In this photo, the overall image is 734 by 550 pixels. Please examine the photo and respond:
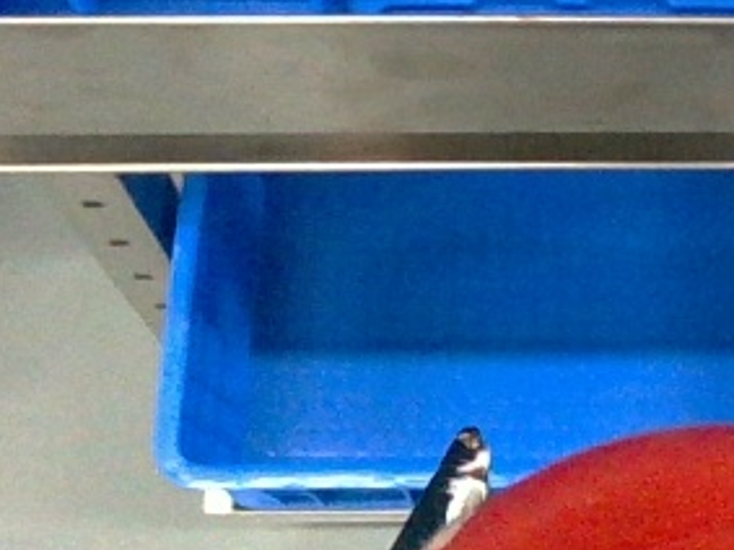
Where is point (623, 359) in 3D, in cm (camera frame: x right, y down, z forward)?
(19.1, 6.5, 77.2)

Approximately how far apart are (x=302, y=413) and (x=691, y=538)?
0.720 m

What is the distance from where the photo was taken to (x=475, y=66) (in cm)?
27.7

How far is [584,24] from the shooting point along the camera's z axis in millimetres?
258

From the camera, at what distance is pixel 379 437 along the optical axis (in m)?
0.778

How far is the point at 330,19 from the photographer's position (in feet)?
0.872

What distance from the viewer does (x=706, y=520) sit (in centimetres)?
8.0

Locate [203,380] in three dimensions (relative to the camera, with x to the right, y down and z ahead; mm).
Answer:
(-98, 65, 679)

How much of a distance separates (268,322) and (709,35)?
0.589 meters

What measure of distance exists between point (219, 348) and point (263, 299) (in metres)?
0.109

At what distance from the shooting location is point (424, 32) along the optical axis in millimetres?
266

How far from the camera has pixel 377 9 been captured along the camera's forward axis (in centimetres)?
27.0

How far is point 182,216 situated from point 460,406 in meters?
0.247

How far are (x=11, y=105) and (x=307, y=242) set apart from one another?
0.542 metres

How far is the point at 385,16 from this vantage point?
26.5 cm

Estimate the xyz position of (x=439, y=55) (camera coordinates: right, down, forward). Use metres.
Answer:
(0.019, -0.057, 0.273)

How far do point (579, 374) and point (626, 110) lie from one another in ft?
1.652

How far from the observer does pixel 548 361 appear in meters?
0.779
